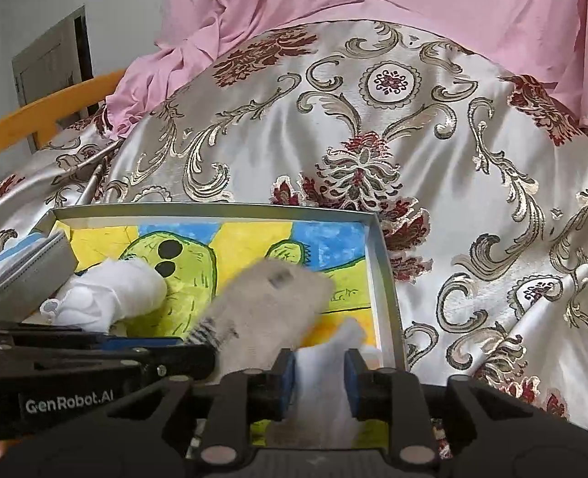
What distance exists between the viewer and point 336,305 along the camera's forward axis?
26.3 centimetres

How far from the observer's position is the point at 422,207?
284 mm

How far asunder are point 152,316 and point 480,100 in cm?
36.3

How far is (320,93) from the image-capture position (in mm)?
342

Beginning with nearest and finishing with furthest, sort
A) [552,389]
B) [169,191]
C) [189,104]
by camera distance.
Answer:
1. [552,389]
2. [169,191]
3. [189,104]

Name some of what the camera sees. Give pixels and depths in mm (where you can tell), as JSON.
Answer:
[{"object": "white cloth", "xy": [325, 368]}, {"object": "box", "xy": [383, 277], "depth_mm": 257}]

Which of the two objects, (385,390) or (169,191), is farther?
(169,191)

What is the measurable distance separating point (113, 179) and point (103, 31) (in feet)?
3.712

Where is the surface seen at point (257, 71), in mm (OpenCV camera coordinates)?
(-48, -210, 386)

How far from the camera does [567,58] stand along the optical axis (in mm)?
389

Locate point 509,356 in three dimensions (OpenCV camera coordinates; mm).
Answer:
(152, 80, 193)

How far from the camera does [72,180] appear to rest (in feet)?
1.268

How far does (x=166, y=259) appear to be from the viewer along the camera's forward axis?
29.8 cm

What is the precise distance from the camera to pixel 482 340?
0.689ft

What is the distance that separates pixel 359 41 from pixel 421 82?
0.389ft

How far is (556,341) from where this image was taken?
19.8 cm

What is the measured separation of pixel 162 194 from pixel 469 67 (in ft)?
1.246

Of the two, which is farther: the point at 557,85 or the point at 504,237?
the point at 557,85
